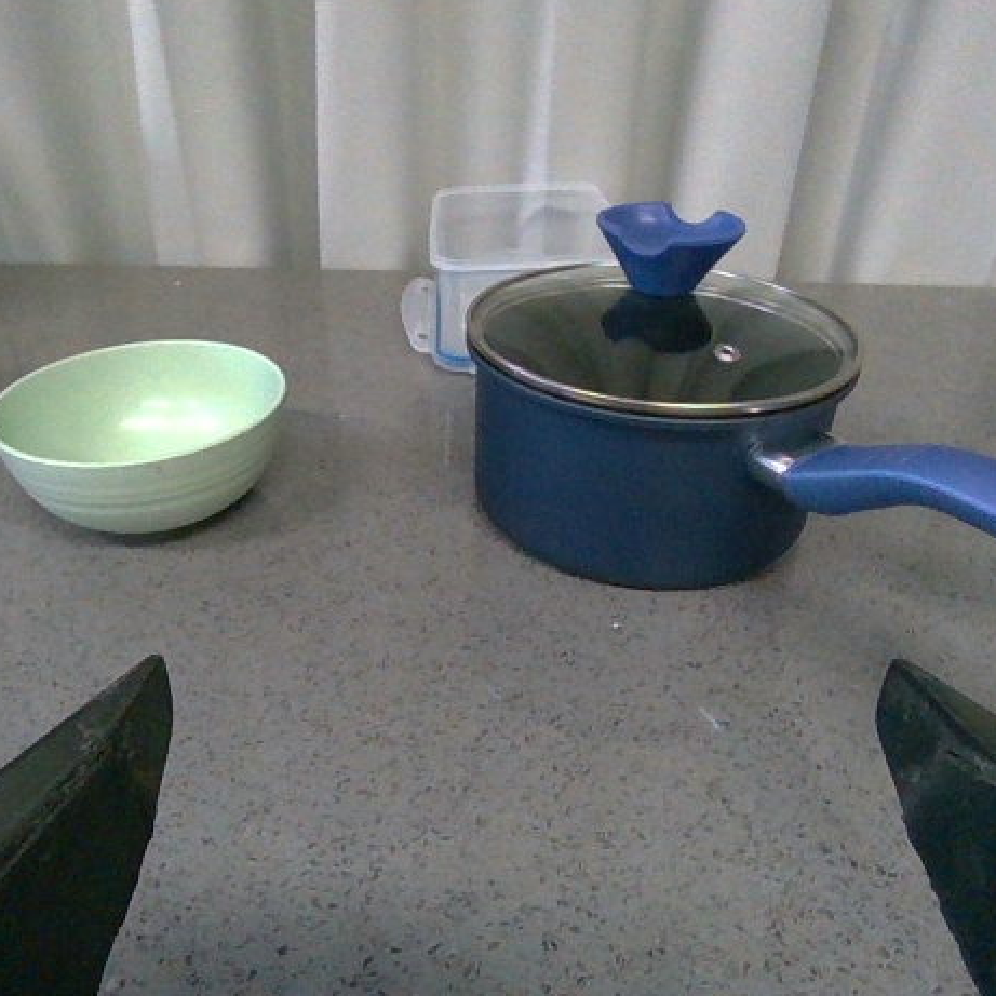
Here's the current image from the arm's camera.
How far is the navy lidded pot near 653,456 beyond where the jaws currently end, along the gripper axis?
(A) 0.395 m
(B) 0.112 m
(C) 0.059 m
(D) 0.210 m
(D) 0.210 m
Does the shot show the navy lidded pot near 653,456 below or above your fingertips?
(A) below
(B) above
(B) above
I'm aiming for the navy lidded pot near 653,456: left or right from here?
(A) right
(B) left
(A) right
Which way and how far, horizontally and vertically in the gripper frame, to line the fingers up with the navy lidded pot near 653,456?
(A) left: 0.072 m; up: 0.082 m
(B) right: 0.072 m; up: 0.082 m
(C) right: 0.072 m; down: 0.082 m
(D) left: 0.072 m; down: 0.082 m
(C) right: 0.072 m; down: 0.082 m
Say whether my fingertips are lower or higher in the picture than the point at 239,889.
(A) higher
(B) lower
(A) higher
